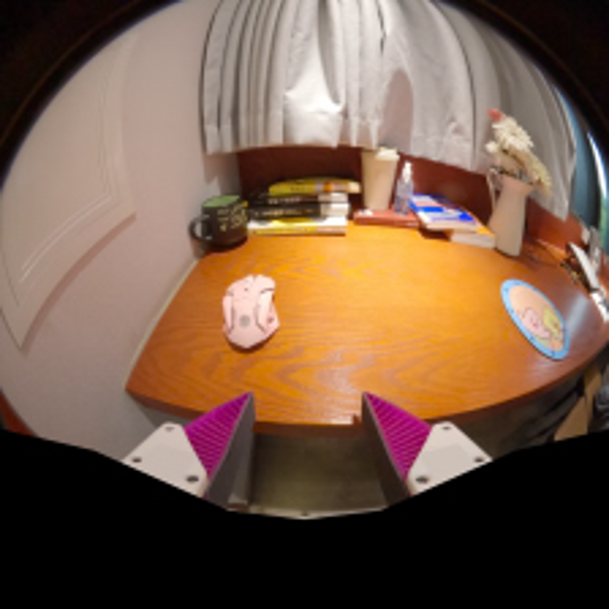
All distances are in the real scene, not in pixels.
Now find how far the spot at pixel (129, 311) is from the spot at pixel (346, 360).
11.2 inches
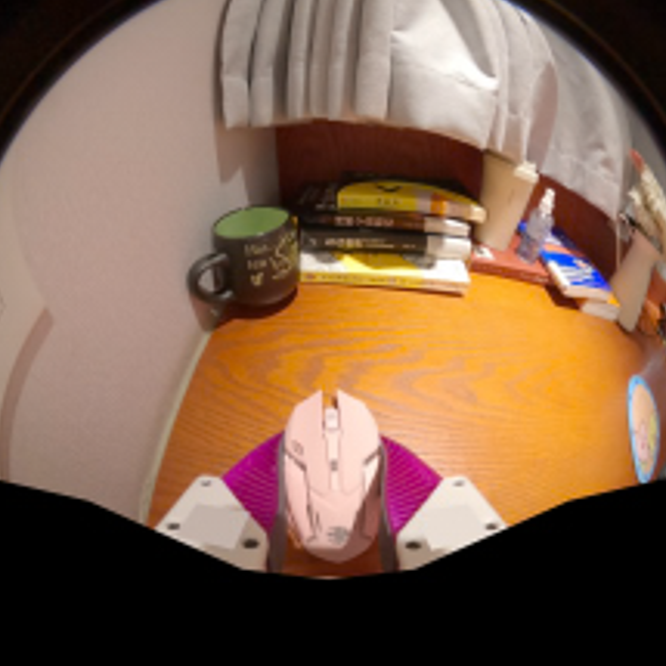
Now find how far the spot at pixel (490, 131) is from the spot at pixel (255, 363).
14.0 inches
